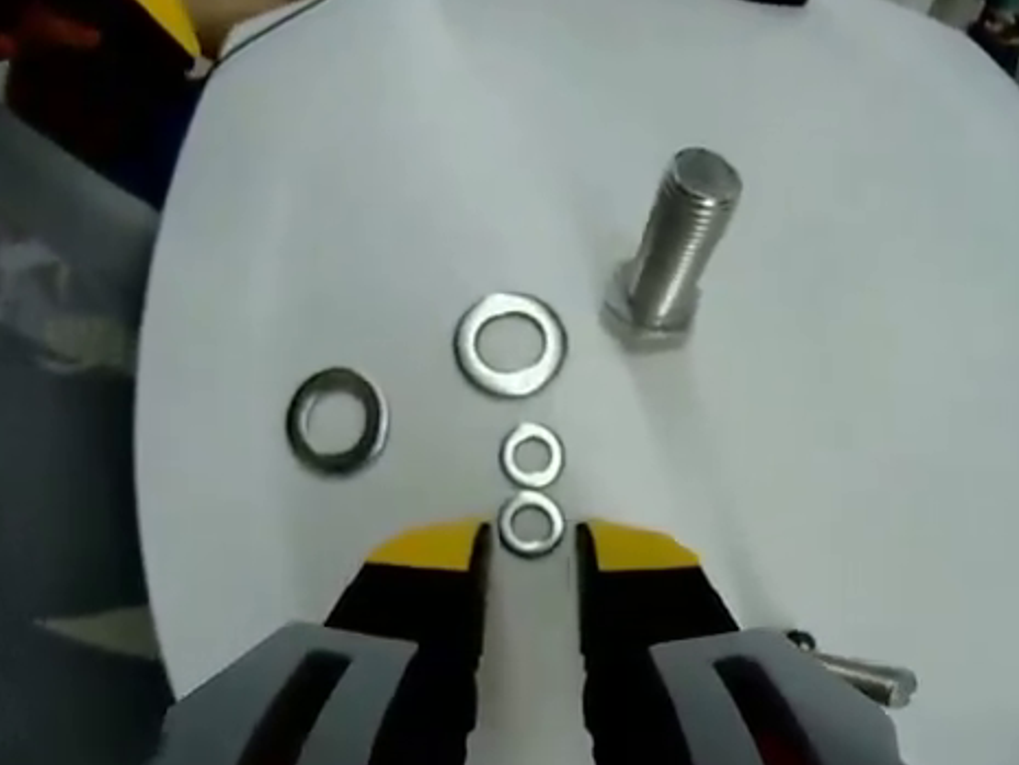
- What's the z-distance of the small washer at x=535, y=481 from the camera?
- 130 mm, roughly.
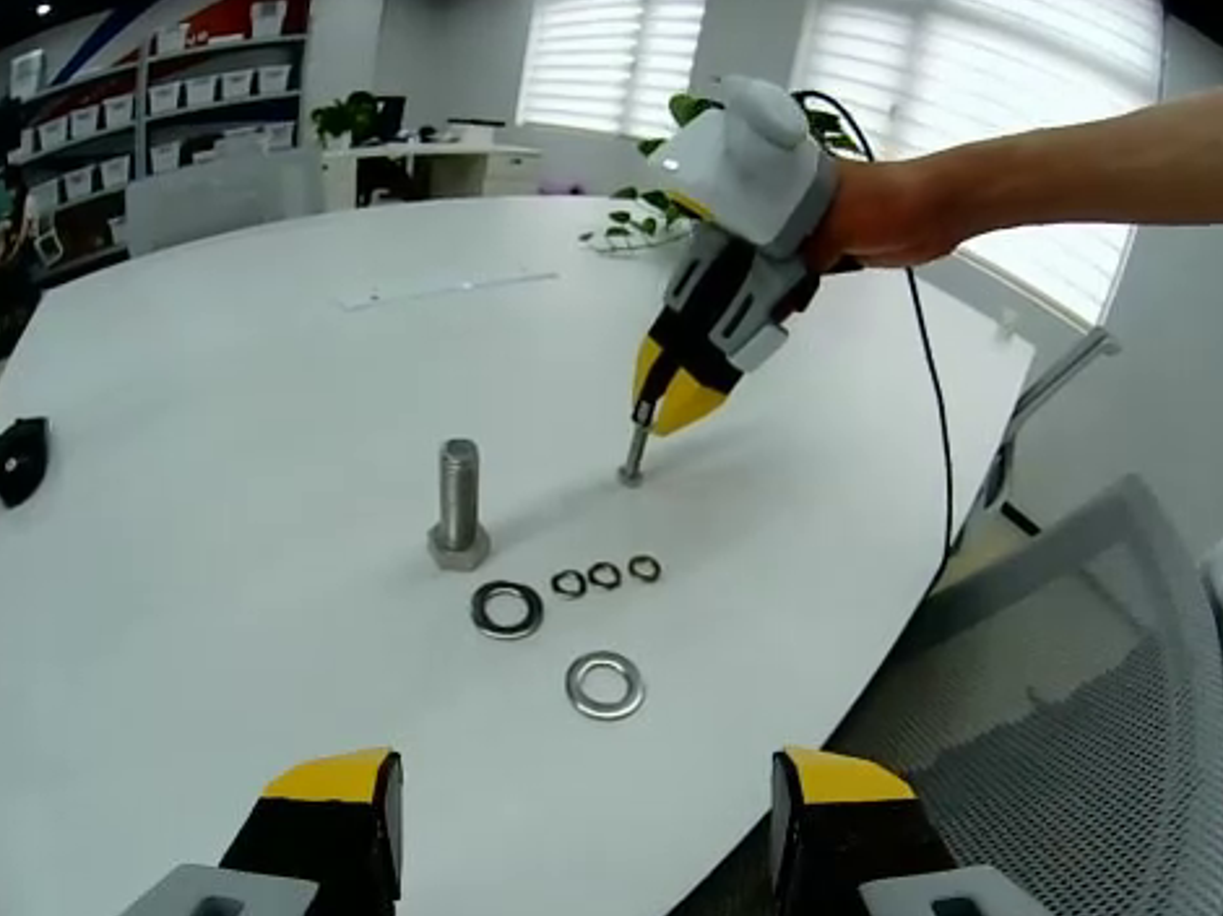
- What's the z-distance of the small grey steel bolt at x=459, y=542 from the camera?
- 279 mm, roughly.
